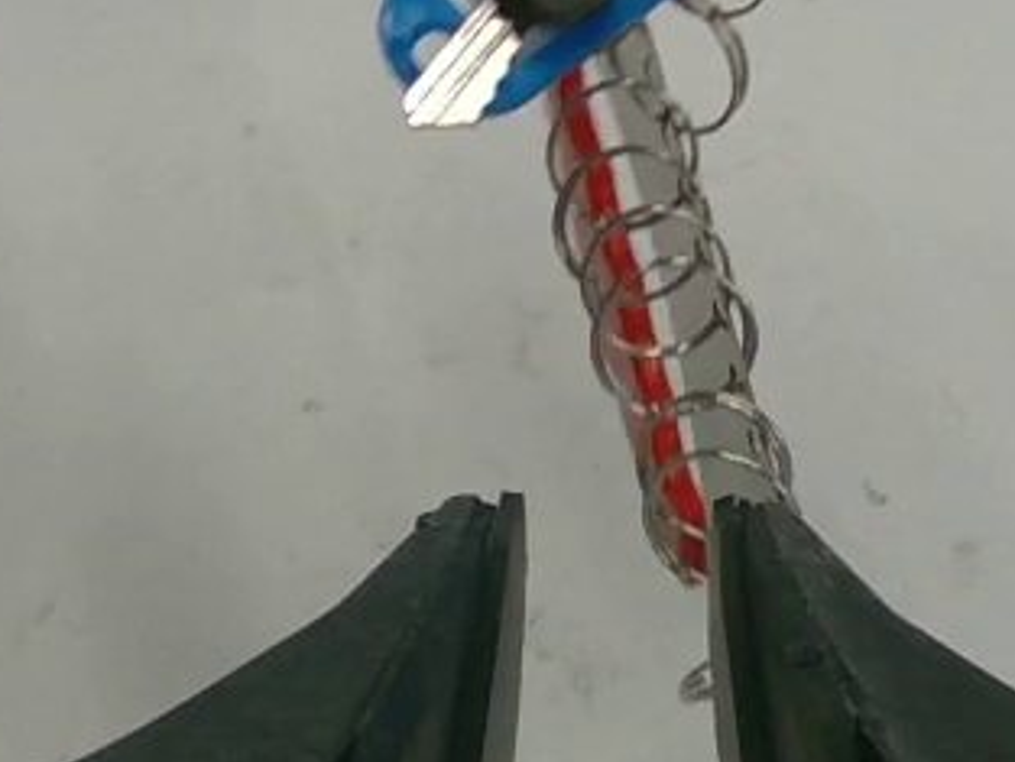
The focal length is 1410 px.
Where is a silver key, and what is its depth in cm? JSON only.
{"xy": [455, 92], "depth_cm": 16.5}
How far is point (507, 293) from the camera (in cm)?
52.7
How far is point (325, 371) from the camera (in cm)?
49.6
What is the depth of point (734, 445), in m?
0.164
